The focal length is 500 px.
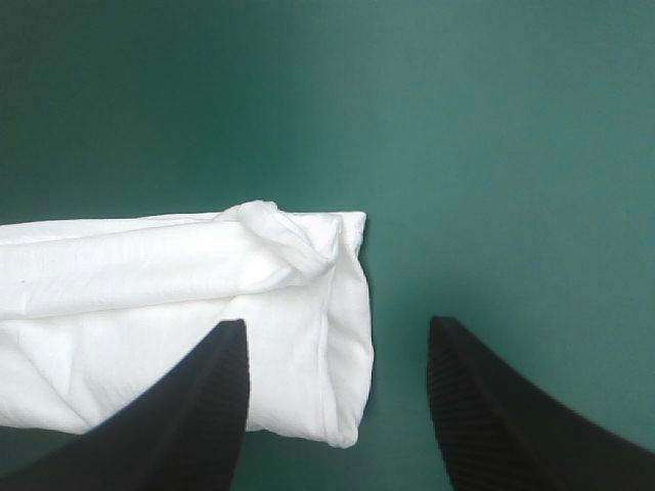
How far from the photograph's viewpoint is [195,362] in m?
0.097

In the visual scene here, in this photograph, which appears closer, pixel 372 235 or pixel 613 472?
pixel 613 472

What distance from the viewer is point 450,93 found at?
290mm

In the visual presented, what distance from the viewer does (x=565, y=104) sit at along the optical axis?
275 millimetres

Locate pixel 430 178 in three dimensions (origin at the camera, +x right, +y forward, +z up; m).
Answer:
(0.059, 0.286, 0.025)

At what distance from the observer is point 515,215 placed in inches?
10.72

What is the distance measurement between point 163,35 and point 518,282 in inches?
10.71

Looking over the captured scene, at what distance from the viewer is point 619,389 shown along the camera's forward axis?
249 millimetres

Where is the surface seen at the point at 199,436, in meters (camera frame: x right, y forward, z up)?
(-0.021, 0.085, -0.036)

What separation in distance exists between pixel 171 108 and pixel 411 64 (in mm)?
156

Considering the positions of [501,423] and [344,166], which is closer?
[501,423]

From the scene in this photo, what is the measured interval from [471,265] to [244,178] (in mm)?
144

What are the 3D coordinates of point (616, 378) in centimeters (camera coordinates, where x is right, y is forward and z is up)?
(14.2, 25.0, -7.7)

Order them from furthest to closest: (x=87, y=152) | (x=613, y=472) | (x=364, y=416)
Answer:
1. (x=87, y=152)
2. (x=364, y=416)
3. (x=613, y=472)

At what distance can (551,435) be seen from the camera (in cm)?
7.1

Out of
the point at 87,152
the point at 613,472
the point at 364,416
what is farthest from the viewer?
the point at 87,152

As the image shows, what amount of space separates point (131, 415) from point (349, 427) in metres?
0.203

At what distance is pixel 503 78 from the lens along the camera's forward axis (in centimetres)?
28.5

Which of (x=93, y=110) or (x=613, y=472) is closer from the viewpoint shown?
(x=613, y=472)

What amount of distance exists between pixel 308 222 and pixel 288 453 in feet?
0.423

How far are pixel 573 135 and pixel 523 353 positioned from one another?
0.118m

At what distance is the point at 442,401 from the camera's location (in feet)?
0.352

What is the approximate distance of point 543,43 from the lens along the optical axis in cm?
28.2
